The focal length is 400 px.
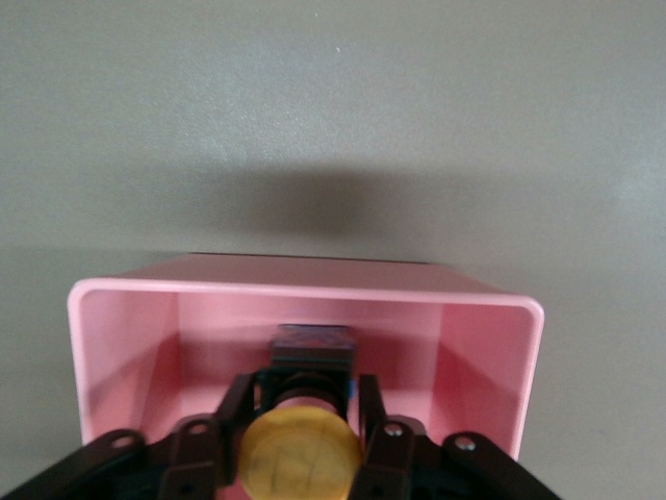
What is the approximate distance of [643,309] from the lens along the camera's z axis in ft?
0.68

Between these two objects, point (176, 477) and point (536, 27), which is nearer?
point (176, 477)

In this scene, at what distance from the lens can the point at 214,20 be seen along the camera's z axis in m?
0.17

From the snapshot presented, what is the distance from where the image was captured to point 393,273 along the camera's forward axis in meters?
0.16

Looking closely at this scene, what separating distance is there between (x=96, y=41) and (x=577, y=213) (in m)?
0.23

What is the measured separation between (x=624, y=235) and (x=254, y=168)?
0.599ft

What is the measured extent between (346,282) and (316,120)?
82 millimetres

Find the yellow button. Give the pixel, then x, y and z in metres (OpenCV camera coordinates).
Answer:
[300, 454], at (-0.011, 0.061, 0.121)

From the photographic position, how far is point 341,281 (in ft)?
0.45

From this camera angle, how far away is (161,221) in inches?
7.20

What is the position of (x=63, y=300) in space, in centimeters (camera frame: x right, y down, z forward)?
(-12.8, 2.3, 18.8)

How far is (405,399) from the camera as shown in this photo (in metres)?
0.21

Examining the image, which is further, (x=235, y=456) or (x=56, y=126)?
(x=56, y=126)

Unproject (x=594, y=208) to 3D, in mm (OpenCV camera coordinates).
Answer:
(126, -21, 194)

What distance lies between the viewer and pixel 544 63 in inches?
7.05

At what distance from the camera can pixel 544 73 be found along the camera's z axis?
0.591 feet

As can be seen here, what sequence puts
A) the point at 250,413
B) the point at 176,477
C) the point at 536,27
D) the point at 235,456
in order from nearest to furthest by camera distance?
the point at 176,477 < the point at 235,456 < the point at 250,413 < the point at 536,27

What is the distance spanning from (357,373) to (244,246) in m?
0.08

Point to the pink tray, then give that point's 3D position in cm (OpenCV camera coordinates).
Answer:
(489, 344), at (6.0, 3.6, 15.7)
